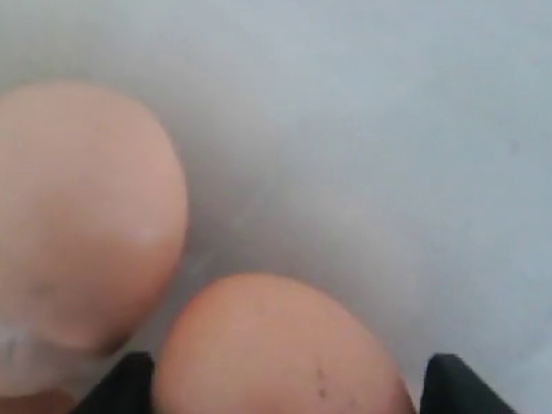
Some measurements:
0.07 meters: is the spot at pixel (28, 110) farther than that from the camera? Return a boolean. true
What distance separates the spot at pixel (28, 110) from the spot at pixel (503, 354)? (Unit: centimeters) 9.3 centimeters
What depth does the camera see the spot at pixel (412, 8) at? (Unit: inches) 4.3 inches
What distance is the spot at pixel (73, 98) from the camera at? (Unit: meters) 0.107 meters
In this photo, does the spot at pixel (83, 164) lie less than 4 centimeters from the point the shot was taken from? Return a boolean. false
